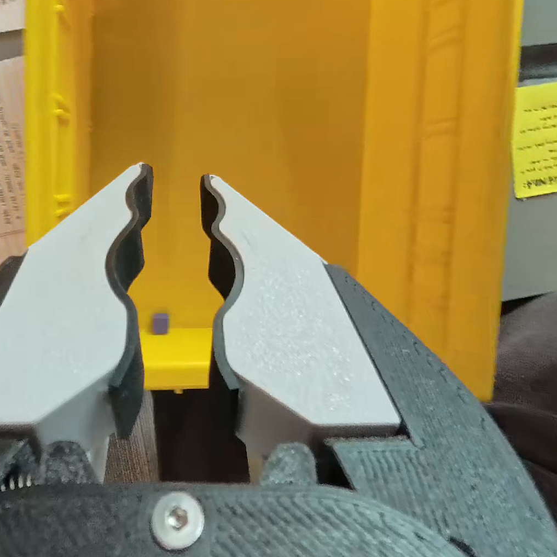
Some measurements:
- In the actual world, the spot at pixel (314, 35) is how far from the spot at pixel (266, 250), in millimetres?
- About 241 millimetres apart.
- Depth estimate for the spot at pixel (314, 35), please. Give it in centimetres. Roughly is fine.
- Estimated at 28 centimetres.
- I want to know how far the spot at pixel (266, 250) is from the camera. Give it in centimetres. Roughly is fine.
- About 10 centimetres.
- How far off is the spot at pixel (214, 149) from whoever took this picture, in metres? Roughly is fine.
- I'd say 0.28 metres.
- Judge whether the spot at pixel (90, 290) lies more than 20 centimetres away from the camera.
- No
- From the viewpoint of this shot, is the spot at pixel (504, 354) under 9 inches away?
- No
